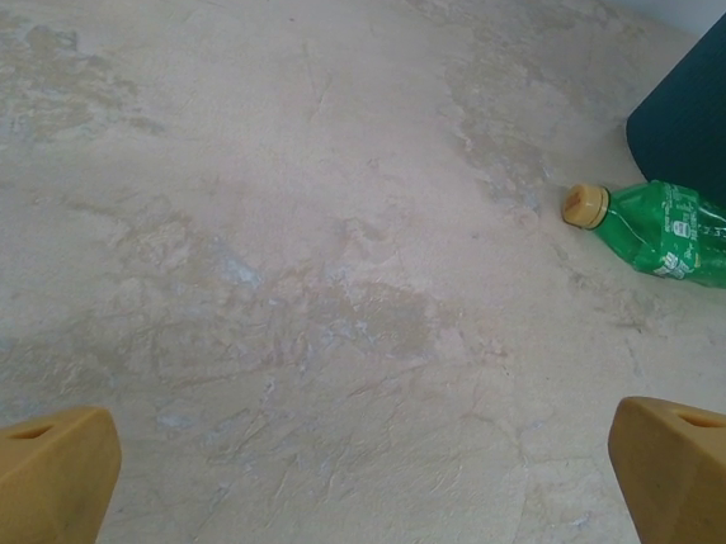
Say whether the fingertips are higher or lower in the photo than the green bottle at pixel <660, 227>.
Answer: Lower
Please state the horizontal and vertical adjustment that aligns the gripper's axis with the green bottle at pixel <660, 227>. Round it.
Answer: Right 8 inches; down 3 inches
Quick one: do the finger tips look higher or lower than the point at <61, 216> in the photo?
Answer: Lower
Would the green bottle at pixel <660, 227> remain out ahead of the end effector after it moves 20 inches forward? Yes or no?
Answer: No
